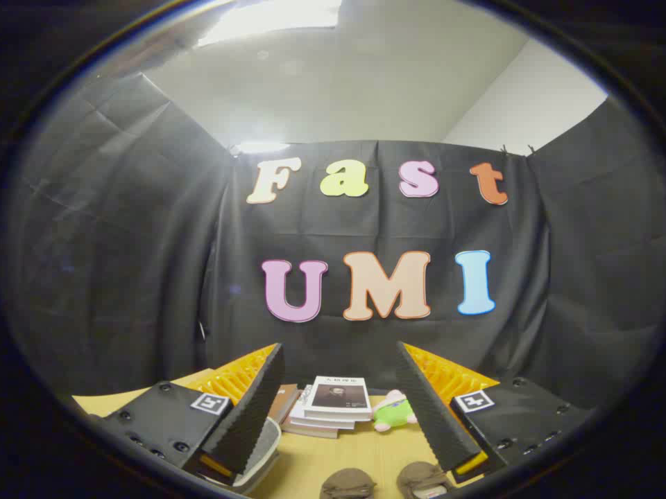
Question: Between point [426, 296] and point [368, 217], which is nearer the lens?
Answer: Point [426, 296].

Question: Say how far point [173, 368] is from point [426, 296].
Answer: ~1181 millimeters.

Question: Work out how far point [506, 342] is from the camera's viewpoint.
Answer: ~679 millimeters.

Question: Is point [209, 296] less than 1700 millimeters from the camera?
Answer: Yes.

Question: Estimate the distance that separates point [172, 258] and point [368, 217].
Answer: ~934 millimeters.

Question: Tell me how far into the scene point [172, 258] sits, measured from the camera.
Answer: ~859 millimeters.

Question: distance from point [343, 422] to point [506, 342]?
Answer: ~772 millimeters.

